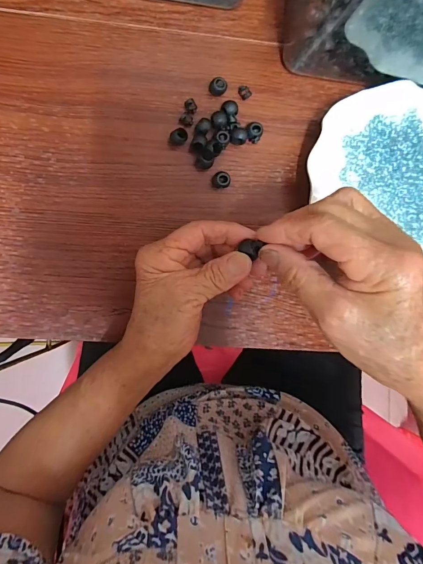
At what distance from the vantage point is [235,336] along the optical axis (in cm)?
31.7

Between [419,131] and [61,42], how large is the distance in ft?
1.114

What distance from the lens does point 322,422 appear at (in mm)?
405

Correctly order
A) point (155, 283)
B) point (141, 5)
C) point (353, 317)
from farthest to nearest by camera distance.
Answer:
1. point (141, 5)
2. point (155, 283)
3. point (353, 317)

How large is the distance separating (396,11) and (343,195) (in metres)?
0.204

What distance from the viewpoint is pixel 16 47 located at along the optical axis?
23.6cm

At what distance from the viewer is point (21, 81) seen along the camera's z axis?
240mm

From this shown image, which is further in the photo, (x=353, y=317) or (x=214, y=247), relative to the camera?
(x=214, y=247)

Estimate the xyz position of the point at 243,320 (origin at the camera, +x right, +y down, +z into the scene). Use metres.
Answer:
(0.026, 0.030, 0.317)

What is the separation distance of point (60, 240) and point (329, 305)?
21.4 centimetres

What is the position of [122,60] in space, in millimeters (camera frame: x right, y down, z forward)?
(-81, -205, 259)

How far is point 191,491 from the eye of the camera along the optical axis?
0.265 metres

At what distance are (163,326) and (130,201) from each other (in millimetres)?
119

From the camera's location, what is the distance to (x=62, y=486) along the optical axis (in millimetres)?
296

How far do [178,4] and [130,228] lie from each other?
0.216 m

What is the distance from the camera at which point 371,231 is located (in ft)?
0.643

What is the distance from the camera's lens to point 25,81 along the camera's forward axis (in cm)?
24.0

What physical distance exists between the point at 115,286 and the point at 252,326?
0.425ft

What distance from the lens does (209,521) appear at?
252 millimetres

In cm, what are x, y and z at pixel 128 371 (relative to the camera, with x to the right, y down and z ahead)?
(-6.3, 6.2, 24.9)

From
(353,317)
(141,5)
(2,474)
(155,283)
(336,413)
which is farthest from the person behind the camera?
(336,413)

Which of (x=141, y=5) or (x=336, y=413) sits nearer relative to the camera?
(x=141, y=5)

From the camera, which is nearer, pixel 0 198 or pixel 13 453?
pixel 0 198
